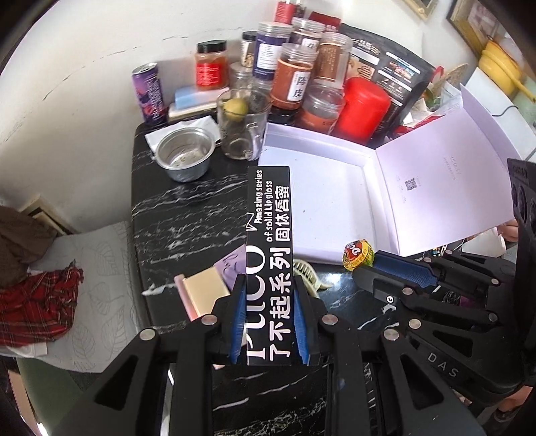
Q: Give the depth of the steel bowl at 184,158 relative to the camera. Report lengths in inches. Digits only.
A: 13.5
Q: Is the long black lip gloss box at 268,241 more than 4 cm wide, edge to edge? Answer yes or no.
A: No
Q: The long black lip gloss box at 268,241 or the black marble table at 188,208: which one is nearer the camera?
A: long black lip gloss box
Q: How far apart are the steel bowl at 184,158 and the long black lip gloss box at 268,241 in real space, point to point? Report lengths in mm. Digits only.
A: 311
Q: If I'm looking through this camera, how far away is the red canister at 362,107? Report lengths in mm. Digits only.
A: 319
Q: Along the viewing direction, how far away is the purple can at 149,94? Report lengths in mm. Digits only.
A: 303
